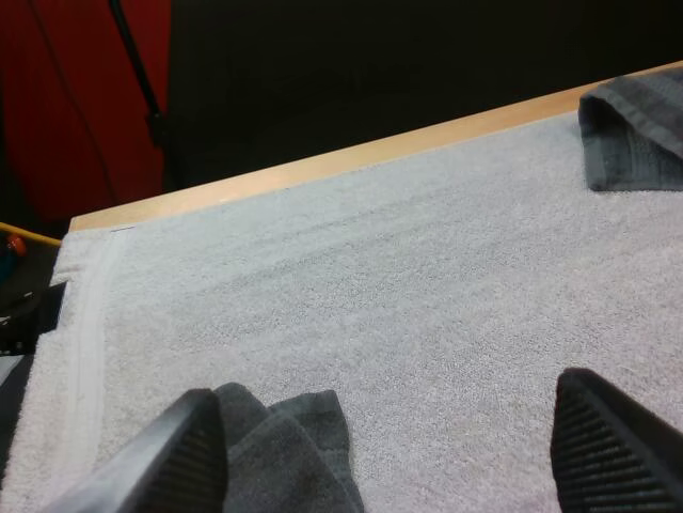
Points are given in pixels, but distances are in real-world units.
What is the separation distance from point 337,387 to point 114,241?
32.2 cm

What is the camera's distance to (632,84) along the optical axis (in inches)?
24.19

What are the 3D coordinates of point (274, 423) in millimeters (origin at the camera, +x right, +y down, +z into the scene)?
(-49, 94, 395)

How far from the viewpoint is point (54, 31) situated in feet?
3.502

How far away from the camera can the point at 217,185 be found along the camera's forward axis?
2.314 ft

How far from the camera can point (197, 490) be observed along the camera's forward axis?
0.092m

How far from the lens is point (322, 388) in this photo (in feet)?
1.476

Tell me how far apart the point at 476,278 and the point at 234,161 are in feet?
2.486

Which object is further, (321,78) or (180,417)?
(321,78)

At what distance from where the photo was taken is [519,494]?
1.198ft

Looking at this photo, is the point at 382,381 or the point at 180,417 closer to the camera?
the point at 180,417

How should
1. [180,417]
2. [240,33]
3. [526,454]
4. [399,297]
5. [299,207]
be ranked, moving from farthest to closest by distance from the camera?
[240,33] > [299,207] > [399,297] > [526,454] > [180,417]

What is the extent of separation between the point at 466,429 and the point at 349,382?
0.292ft

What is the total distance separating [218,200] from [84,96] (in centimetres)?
60.9

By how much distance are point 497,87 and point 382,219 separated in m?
0.576

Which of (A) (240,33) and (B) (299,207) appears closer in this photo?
(B) (299,207)

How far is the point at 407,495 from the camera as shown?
0.378 metres

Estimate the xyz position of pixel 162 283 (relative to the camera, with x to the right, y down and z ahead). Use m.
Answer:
(-0.170, 0.014, 0.575)

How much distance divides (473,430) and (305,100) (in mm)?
796

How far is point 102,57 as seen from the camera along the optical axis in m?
1.088

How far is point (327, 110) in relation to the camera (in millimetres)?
1092

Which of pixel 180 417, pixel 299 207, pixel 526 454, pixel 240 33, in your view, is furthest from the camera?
pixel 240 33

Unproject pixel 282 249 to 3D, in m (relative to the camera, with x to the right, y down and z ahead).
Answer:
(-0.066, -0.017, 0.582)
